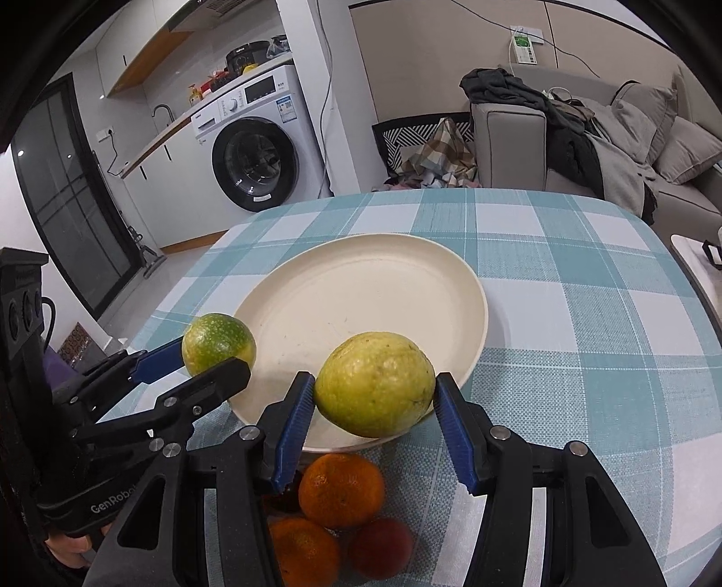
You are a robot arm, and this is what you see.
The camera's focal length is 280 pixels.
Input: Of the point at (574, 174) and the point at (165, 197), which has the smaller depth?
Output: the point at (574, 174)
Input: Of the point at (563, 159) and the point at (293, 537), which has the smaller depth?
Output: the point at (293, 537)
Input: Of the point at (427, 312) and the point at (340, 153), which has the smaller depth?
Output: the point at (427, 312)
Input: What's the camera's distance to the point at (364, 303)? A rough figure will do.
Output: 22cm
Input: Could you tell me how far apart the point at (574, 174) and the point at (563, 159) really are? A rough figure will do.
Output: 6cm
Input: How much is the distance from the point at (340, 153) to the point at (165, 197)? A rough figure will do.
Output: 134cm
